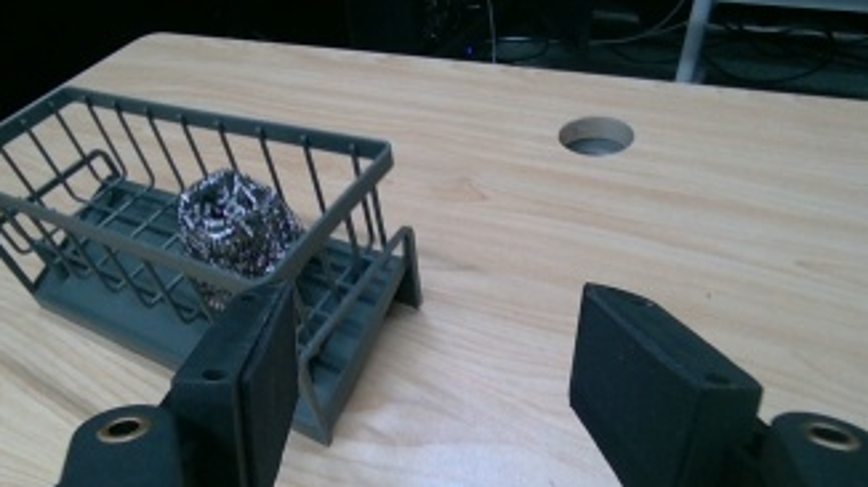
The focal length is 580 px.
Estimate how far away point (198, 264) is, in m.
0.210
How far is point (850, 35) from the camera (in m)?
1.555
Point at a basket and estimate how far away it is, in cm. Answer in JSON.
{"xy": [70, 224], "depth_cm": 24.7}
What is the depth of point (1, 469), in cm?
28.9
